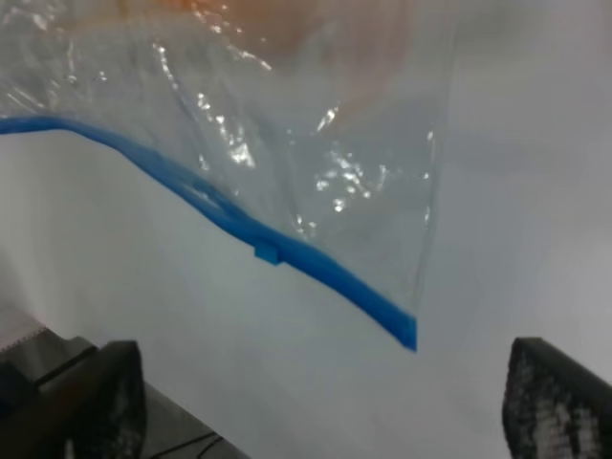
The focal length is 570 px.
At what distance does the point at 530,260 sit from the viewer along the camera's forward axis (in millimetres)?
193

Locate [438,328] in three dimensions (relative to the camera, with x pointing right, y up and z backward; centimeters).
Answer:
(5.4, -3.8, -23.0)

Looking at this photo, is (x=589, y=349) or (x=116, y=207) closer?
(x=589, y=349)

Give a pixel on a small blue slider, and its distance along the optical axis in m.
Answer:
(269,252), 0.187 m

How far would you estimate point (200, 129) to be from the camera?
0.284 m

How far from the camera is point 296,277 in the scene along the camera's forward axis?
279mm

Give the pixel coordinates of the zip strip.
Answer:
[230, 223]

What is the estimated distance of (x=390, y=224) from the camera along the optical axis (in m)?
0.227

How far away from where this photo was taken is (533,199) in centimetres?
18.4

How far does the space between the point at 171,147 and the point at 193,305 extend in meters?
0.105

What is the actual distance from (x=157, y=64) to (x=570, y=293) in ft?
0.706

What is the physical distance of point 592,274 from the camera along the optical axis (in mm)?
180

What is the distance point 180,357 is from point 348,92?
0.811 ft

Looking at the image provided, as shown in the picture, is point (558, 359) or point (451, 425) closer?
point (558, 359)

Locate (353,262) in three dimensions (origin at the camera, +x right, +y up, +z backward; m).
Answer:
(0.021, -0.013, -0.249)

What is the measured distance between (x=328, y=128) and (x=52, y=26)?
0.213 metres

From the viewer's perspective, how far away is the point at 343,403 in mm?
290

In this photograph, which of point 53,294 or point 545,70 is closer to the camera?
point 545,70

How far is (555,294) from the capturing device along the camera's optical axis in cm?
19.1
